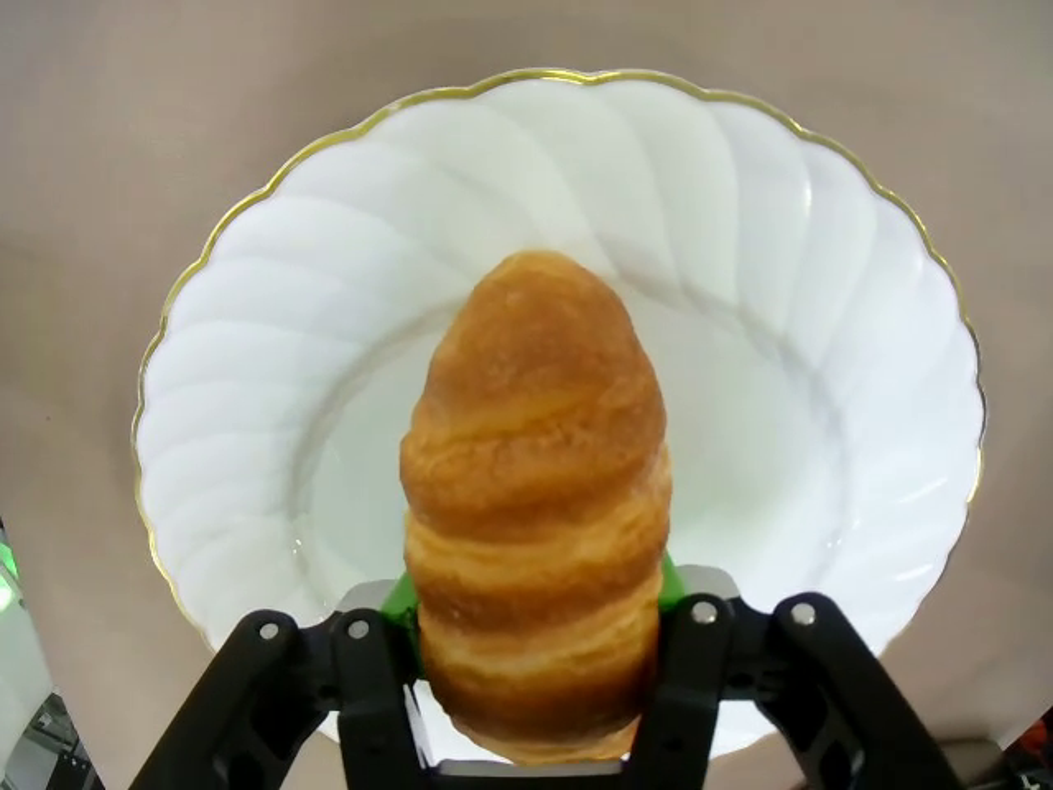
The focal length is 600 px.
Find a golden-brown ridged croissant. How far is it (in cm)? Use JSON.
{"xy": [533, 492], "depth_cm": 8.9}
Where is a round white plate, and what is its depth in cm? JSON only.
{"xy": [264, 412], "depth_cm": 11.8}
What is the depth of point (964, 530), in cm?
15.4
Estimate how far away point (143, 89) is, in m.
0.09
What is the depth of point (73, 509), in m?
0.14
